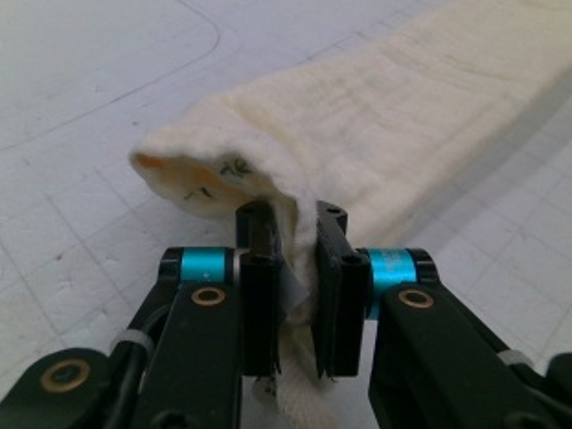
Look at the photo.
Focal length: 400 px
farther-by the cloth at pixel (372, 124) vs point (328, 183) ... 3.1 centimeters
est. distance the cloth at pixel (372, 124) to point (114, 142) ... 10.1 centimeters
point (59, 310) range from camera ... 11.0 centimeters
point (388, 232)-point (155, 96) closer to camera ... point (388, 232)
farther one between point (72, 17) and point (530, 151) ... point (72, 17)
point (114, 142) z-depth ... 15.3 centimeters
